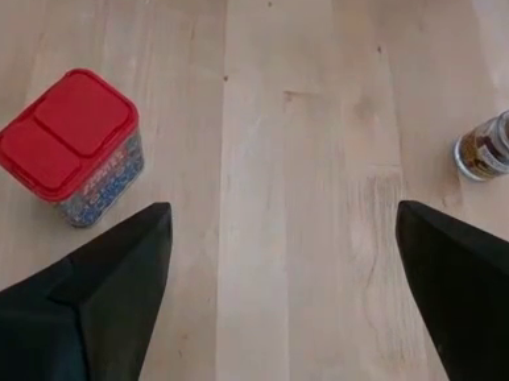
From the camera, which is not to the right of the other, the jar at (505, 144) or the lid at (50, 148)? the lid
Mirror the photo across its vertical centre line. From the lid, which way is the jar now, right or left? left
